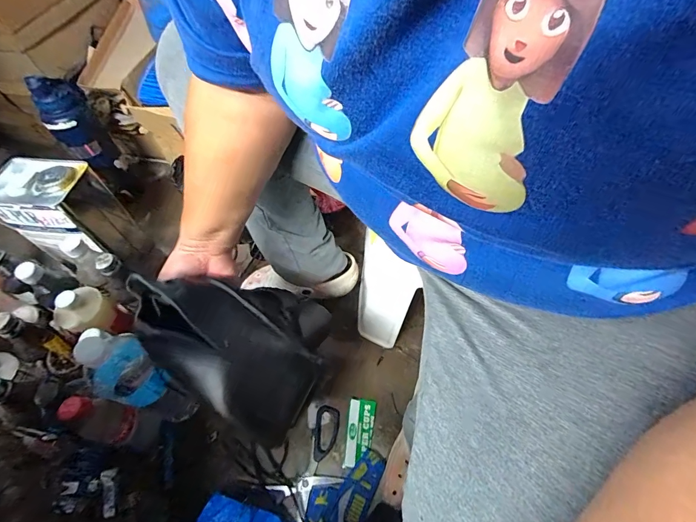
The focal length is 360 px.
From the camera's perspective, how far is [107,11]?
35.69 inches

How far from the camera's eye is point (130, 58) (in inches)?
36.76

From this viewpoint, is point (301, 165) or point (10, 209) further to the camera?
point (10, 209)

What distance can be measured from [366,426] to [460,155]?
53.9 centimetres

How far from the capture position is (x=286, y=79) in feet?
0.579

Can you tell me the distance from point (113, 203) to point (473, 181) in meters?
0.798

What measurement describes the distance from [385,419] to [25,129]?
1313 mm

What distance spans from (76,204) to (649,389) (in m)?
0.805

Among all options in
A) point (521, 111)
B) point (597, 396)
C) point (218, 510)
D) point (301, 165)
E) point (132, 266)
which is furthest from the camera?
point (132, 266)

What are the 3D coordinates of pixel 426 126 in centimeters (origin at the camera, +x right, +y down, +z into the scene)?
(3.1, -5.3, 14.1)

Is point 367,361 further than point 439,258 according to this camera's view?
Yes

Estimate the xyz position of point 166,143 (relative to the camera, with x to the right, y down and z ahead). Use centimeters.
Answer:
(-42.2, -27.5, 83.7)

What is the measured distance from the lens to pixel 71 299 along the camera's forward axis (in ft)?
1.865

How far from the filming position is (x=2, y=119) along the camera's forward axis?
1042mm

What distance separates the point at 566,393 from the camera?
0.593 ft

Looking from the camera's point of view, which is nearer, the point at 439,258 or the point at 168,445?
the point at 439,258

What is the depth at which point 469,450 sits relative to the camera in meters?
0.190

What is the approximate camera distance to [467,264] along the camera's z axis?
208 millimetres

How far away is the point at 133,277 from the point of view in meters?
0.344

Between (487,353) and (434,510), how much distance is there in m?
0.091

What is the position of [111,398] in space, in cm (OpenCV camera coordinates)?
(-30.5, 17.8, 46.4)

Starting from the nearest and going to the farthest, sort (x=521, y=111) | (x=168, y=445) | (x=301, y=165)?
(x=521, y=111) → (x=301, y=165) → (x=168, y=445)

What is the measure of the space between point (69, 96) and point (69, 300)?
0.412 m
